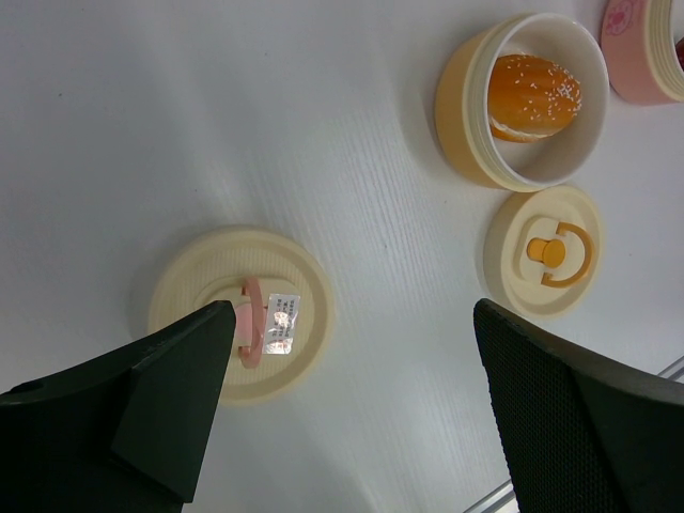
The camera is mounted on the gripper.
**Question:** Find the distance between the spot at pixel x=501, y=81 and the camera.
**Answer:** 10.3 in

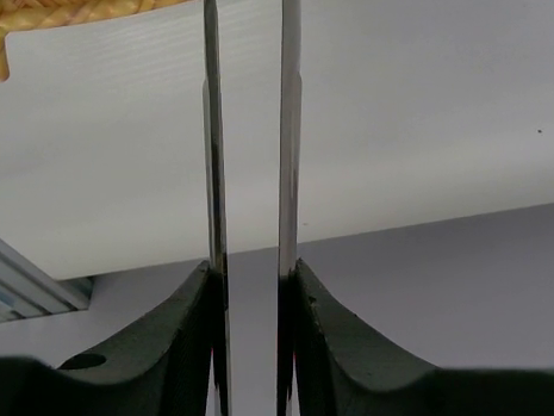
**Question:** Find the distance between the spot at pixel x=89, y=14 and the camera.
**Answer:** 6.5 in

